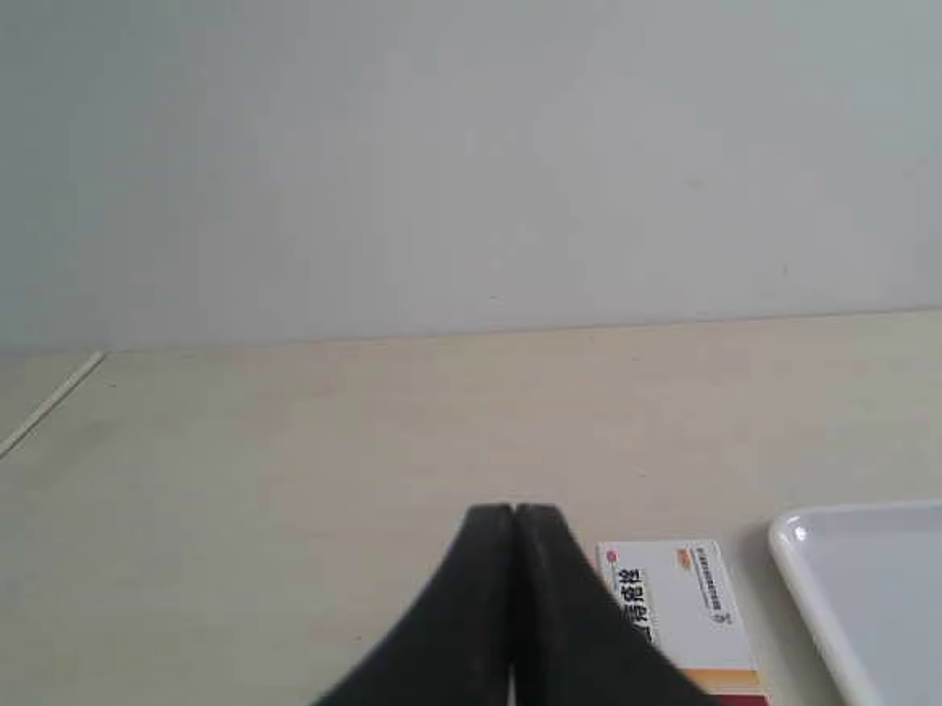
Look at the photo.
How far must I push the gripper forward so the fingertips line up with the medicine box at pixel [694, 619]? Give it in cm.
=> 21 cm.
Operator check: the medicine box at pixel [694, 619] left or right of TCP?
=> Right.
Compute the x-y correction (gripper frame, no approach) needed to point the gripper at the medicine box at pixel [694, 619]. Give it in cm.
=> Right: 9 cm, down: 18 cm.
